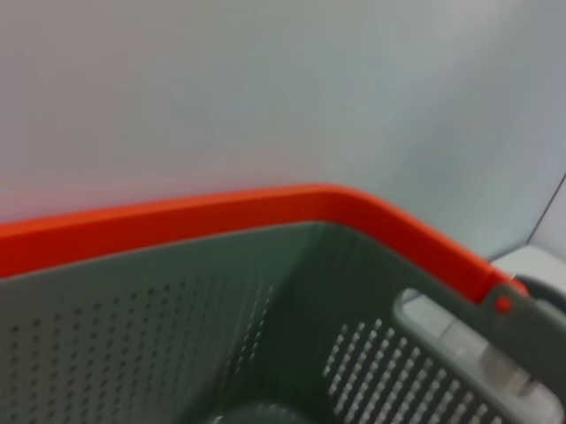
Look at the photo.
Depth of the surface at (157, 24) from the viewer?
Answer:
9.4 inches
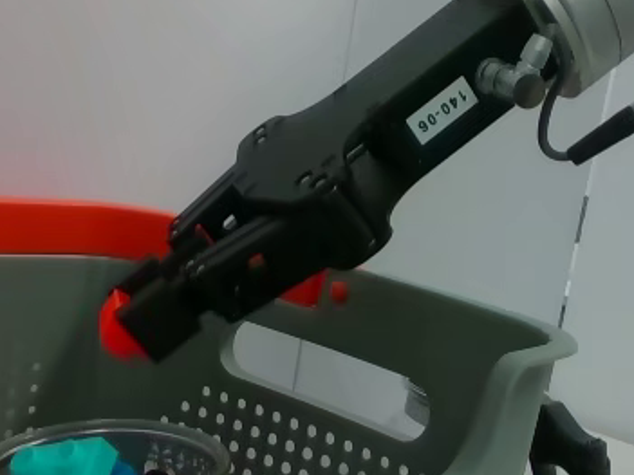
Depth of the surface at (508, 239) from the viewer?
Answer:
34.4 inches
